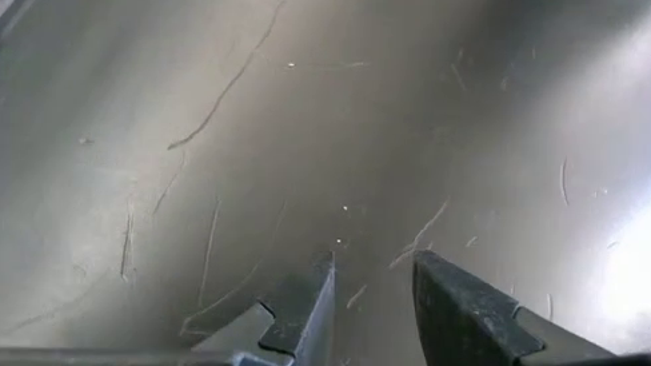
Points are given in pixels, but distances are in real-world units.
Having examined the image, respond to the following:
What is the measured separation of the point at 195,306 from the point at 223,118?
0.232ft

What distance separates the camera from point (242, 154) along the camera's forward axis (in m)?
0.168

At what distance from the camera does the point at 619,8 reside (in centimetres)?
25.7

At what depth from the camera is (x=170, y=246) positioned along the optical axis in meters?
0.152

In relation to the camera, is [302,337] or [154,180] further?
[154,180]

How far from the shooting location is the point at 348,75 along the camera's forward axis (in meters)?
0.190

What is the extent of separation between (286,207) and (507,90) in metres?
0.129

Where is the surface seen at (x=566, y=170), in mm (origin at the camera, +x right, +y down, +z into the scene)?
(122, -6, 216)

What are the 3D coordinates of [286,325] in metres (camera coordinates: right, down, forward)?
(-0.006, 0.022, 0.066)

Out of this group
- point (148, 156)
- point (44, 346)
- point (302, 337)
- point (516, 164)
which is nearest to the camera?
point (302, 337)

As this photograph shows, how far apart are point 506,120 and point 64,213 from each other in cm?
19.2

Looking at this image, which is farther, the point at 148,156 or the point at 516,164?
the point at 516,164

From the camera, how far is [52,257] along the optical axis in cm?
14.1

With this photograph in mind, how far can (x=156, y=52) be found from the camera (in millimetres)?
167

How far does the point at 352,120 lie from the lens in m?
0.185

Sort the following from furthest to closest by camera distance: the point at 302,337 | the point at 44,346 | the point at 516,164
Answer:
the point at 516,164
the point at 44,346
the point at 302,337

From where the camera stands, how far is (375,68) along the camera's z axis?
0.195 m

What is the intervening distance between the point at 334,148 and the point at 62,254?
0.343ft

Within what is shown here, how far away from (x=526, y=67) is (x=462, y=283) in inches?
7.04

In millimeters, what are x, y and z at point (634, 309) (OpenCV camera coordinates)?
(155, 63, 210)

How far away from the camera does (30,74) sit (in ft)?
0.497

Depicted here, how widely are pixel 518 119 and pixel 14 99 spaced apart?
212 millimetres

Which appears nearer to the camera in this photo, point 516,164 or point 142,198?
point 142,198
